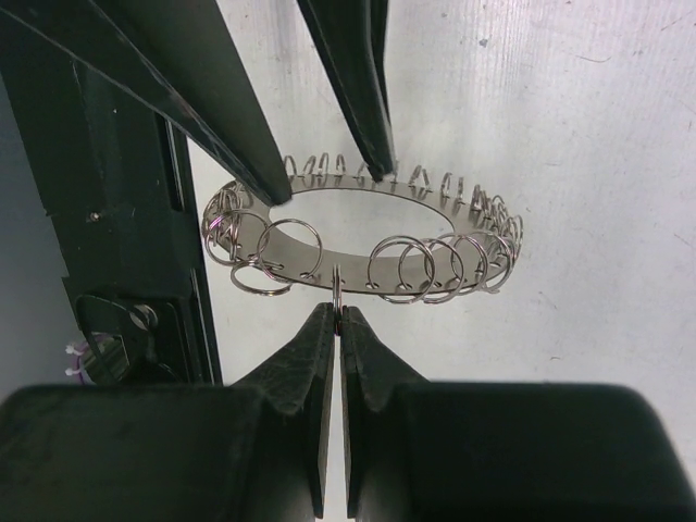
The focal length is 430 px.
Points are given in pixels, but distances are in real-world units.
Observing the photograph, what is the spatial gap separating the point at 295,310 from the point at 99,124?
229 millimetres

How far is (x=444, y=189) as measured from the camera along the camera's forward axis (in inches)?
12.61

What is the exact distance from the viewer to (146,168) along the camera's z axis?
1.193ft

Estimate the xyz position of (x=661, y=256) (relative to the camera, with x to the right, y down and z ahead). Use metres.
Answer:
(0.233, -0.003, 0.312)

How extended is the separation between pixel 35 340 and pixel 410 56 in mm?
497

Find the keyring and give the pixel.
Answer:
(359, 273)

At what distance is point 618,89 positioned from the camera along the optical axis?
10.78 inches

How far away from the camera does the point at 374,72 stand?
90mm

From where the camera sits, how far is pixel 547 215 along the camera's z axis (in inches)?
12.44

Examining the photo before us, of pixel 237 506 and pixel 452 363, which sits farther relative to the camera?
pixel 452 363

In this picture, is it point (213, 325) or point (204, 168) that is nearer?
point (204, 168)

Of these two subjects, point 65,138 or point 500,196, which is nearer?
point 500,196

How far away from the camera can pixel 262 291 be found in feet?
1.263

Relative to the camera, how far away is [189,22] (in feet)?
0.309

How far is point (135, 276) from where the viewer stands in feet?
1.354

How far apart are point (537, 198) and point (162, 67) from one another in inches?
11.36

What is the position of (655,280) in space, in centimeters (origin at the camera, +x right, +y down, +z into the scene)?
(23.4, 1.5, 32.0)

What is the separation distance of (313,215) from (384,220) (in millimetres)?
58
